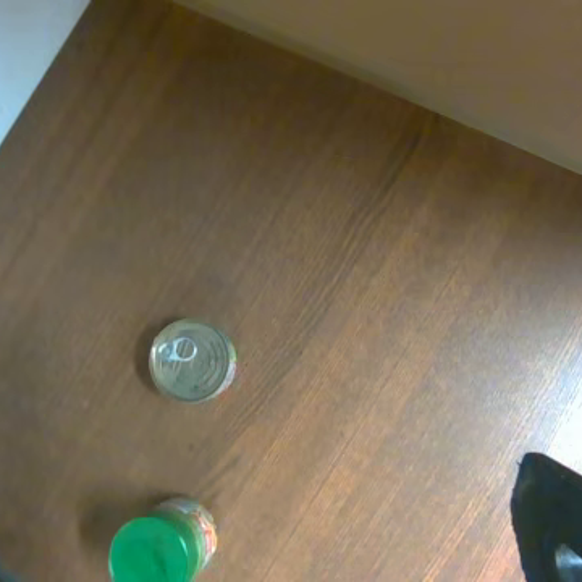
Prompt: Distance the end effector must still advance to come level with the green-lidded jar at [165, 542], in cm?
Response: It's 21.0 centimetres.

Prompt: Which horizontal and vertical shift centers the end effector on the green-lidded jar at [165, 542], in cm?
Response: I'd say 6.2 centimetres left and 27.0 centimetres down.

